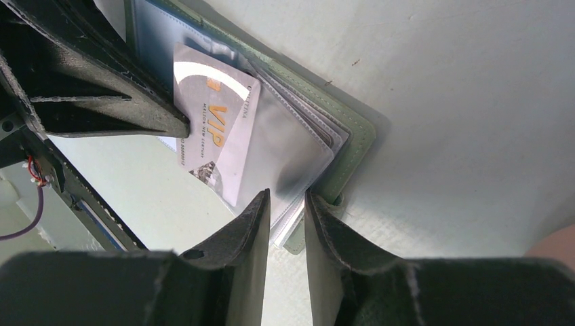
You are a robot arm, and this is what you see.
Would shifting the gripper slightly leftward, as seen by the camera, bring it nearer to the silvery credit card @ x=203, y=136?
yes
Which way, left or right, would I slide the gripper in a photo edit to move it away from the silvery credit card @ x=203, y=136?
right
